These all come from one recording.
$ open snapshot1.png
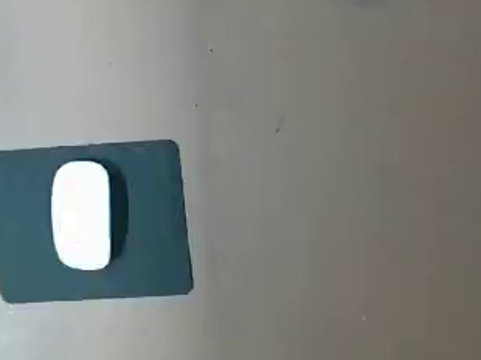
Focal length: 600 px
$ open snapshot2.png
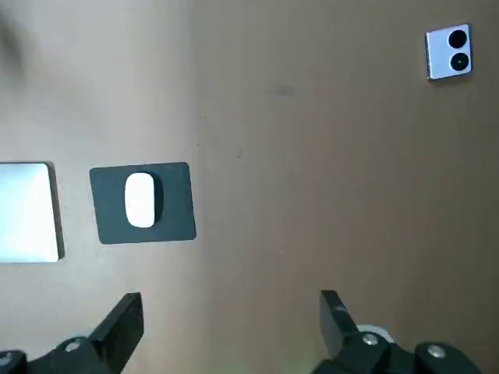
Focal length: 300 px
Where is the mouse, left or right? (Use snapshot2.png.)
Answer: Left
